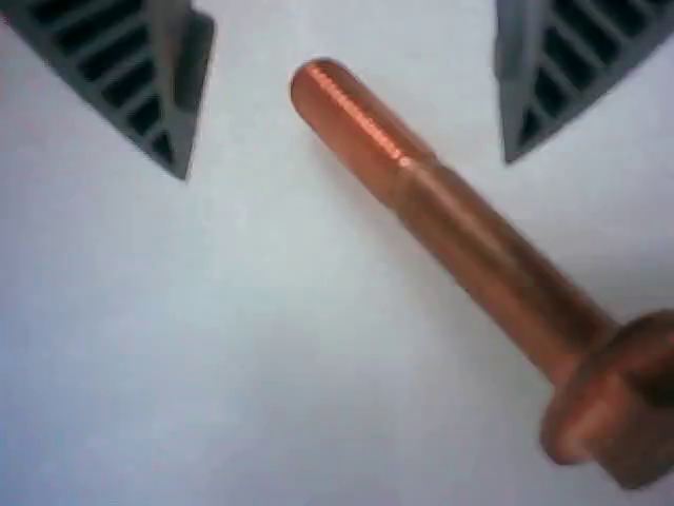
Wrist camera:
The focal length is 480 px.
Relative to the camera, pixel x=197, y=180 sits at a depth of 13.1 cm.
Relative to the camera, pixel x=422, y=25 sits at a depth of 13.1 cm.
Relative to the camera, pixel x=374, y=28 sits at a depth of 12.9 cm.
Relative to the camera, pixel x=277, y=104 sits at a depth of 13.0 cm.
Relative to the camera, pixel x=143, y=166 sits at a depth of 12.7 cm.
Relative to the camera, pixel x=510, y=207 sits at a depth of 15.7 cm.
